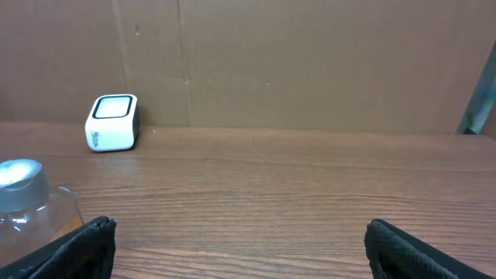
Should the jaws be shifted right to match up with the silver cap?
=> no
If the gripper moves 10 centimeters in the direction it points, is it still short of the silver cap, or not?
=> no
